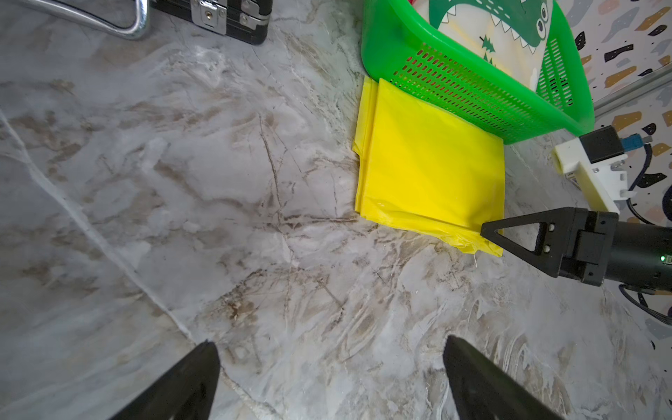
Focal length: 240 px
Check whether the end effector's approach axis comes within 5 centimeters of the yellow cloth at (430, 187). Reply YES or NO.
NO.
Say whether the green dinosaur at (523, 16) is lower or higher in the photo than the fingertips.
The green dinosaur at (523, 16) is higher in the photo.
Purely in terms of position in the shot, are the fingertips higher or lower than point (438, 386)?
In the shot, the fingertips appear higher than point (438, 386).
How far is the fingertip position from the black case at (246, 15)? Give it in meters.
0.262 meters in a straight line.
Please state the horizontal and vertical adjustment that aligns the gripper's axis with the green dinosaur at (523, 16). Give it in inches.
Shift 9.4 inches right and 6.5 inches up.
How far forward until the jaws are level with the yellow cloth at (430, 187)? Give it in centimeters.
20.4 centimeters from the fingertips.
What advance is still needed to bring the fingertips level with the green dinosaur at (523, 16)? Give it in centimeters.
I'd say 30.5 centimeters.
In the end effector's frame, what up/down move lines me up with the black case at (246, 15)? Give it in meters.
The gripper should go 0.144 meters up.
